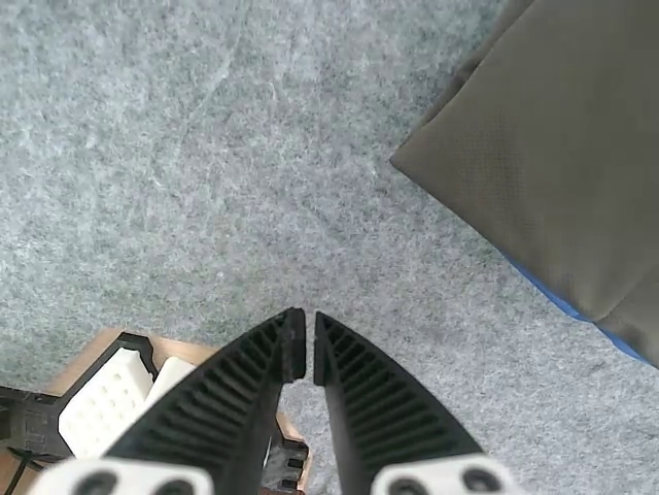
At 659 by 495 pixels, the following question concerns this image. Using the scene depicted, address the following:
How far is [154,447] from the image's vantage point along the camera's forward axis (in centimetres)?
8.2

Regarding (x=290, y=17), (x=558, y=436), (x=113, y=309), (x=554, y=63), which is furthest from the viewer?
(x=558, y=436)

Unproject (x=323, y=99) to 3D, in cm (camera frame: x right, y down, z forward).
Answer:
(-0.7, -6.3, 19.7)

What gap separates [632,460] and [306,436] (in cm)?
20.0

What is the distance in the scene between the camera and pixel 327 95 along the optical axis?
0.644 ft

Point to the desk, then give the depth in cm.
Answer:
(77, 365), 24.8 cm

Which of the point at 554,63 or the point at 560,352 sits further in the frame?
the point at 560,352

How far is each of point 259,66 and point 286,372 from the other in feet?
0.424

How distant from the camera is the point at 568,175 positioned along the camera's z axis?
160 millimetres

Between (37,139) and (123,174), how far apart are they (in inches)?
1.47

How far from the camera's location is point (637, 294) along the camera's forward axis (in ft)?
0.566

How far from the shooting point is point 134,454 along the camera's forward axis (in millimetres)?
80

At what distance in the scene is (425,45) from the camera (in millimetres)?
190

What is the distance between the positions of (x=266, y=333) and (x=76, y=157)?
0.140 m

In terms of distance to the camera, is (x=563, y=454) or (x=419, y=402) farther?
(x=563, y=454)

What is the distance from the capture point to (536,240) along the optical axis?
17.1 cm

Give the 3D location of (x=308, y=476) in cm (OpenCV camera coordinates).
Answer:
(-1.9, 13.9, 28.4)

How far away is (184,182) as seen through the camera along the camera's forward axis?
0.209m
